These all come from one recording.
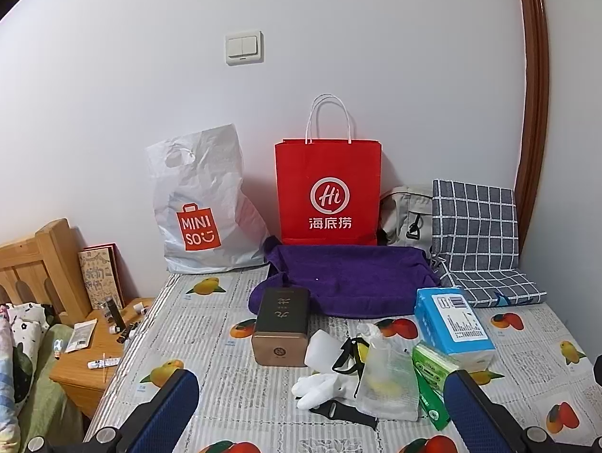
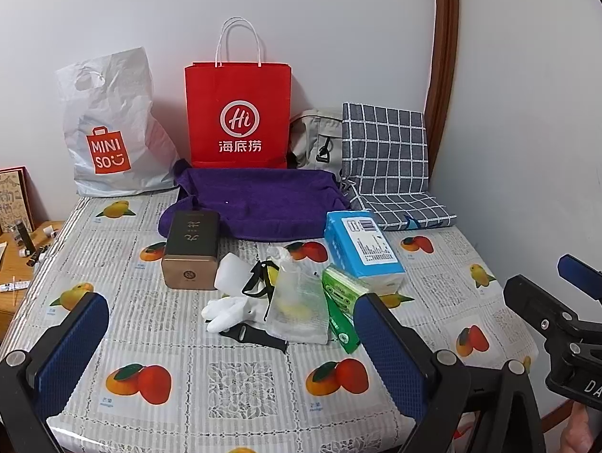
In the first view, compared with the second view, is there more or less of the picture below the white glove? less
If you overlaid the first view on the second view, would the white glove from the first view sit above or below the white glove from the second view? below
